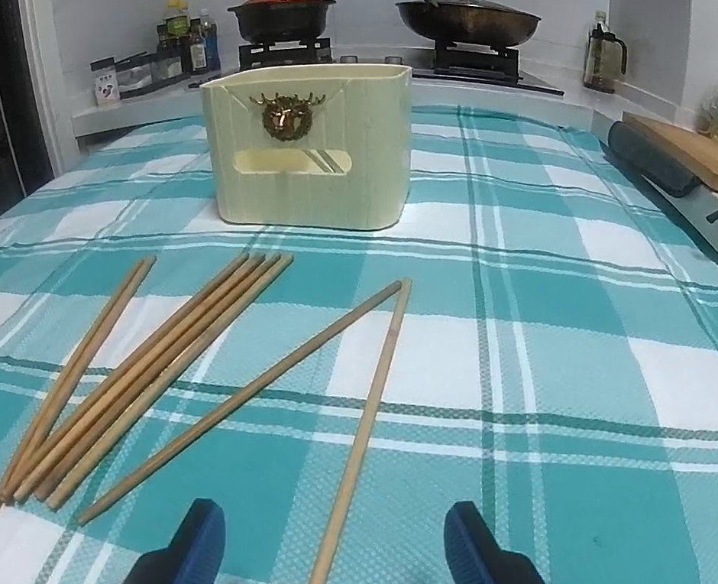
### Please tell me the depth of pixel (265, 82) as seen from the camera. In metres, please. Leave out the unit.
0.323

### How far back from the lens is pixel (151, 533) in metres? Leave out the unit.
0.154

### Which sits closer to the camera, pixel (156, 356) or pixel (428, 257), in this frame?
pixel (156, 356)

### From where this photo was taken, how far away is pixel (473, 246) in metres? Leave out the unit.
0.354

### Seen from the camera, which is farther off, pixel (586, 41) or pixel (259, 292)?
pixel (586, 41)

